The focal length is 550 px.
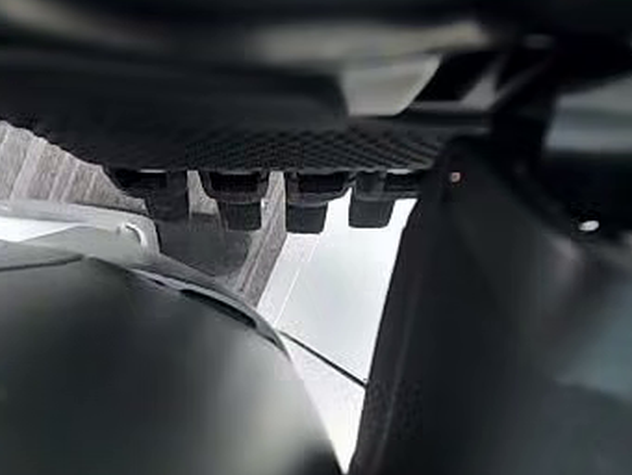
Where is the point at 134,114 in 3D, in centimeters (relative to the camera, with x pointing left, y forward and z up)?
(2.2, 6.9, 1.5)

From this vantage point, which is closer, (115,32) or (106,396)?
(115,32)

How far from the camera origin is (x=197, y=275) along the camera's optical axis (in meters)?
0.15

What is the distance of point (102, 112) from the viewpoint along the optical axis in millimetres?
68

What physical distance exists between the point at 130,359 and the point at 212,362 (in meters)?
0.01

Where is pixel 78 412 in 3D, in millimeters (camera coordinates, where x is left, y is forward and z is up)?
(31, 68, -23)

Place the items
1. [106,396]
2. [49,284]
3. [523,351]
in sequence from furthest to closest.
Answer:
[49,284] → [106,396] → [523,351]

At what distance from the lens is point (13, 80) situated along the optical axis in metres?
0.06

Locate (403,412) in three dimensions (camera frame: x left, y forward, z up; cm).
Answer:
(-1.0, 6.4, -2.1)

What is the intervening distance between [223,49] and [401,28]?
0.052ft

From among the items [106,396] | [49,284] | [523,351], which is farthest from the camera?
[49,284]

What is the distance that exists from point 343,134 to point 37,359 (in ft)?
0.17

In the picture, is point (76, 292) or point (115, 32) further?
point (76, 292)

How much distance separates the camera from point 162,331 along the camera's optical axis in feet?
0.31

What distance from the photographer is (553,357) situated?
48 millimetres

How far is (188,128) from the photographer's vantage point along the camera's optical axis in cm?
7.3

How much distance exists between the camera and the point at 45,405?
67 mm

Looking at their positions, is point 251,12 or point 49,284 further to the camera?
point 49,284

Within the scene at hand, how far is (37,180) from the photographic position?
573mm

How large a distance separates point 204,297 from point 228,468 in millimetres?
61

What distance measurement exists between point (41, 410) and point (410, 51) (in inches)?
2.33

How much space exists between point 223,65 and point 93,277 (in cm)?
6.4

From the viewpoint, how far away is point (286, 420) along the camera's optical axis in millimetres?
85
